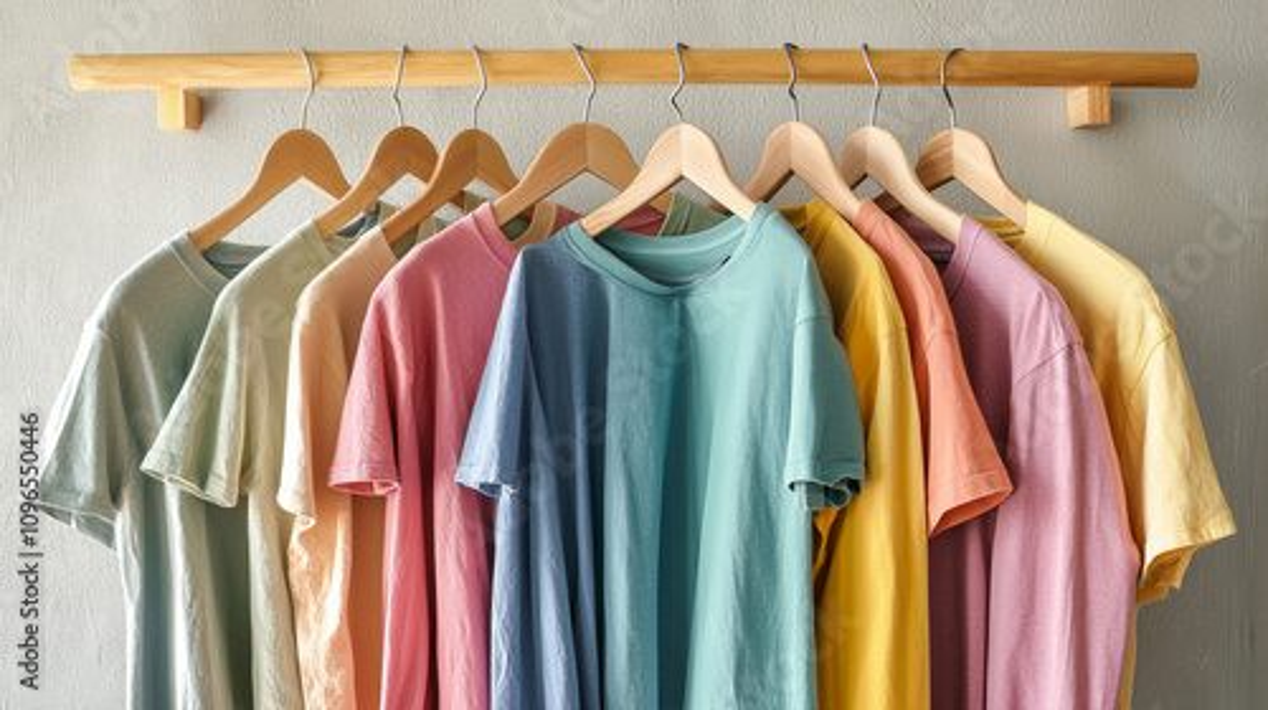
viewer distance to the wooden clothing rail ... 1.6m.
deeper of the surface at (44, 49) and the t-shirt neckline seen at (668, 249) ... The surface at (44, 49).
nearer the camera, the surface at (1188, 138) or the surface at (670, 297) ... The surface at (670, 297).
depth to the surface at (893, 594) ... 1.4m.
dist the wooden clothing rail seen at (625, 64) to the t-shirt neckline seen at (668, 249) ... 0.2m.
